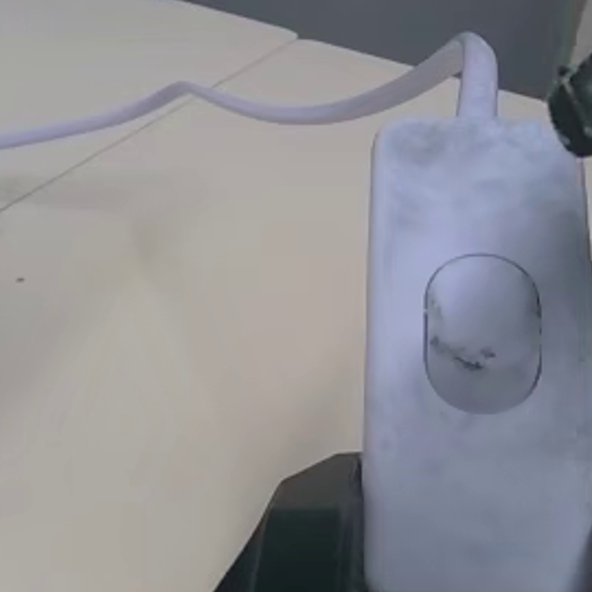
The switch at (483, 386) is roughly 1.2 centimeters across.
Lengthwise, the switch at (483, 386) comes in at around 1.7 centimeters.
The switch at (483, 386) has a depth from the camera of 8.9 centimeters.
